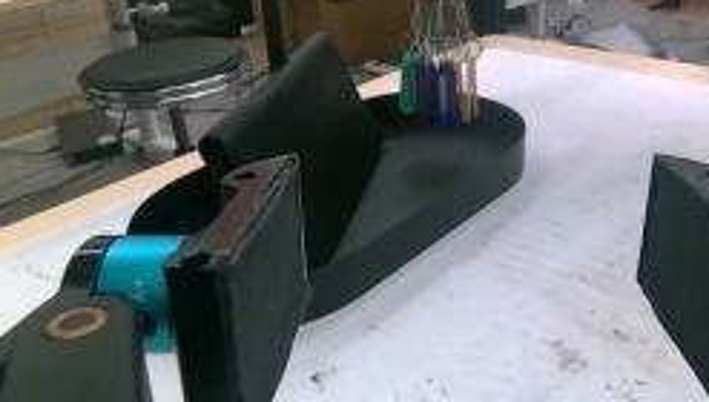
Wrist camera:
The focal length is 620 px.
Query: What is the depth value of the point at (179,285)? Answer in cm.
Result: 7.4 cm.
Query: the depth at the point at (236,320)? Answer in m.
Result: 0.076 m.
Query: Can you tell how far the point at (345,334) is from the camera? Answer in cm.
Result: 30.9 cm.
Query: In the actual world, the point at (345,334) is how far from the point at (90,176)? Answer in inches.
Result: 74.8 in.
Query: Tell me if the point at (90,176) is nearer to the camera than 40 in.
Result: No.
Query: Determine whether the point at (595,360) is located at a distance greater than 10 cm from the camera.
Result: Yes.
